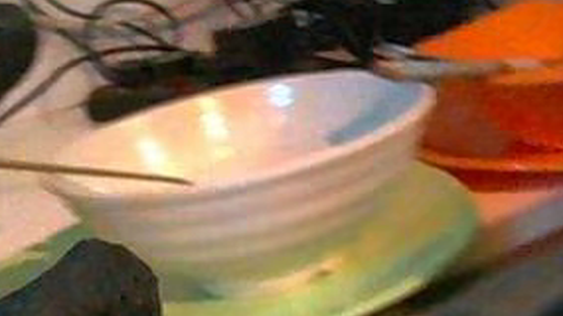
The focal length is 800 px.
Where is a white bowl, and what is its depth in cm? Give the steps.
Pixel: (218, 236)
Edge pixels: (82, 218), (411, 160)
Apparent size = sqrt((411 - 82)**2 + (218 - 160)**2) = 334 px
Physical size ~ 12.4 cm
Distance from the camera = focal length * physical size / apparent size = 800 * 12.4 / 334 = 29.7 cm
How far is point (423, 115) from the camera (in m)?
0.299
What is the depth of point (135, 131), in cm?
37.8
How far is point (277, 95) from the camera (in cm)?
40.3
